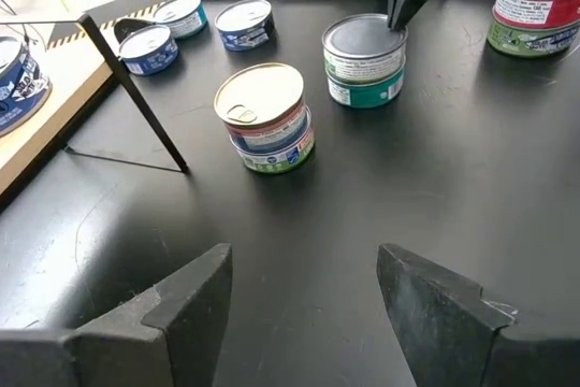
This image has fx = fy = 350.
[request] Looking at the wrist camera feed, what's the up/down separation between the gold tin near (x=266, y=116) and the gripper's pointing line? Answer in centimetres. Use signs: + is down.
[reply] -1.7
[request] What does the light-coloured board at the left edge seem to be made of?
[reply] It seems to be made of wood.
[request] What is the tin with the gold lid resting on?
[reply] Another tin, with a blue and green label
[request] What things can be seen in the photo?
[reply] Tins, a dark table, a wooden board, a thin black frame and gripper fingers
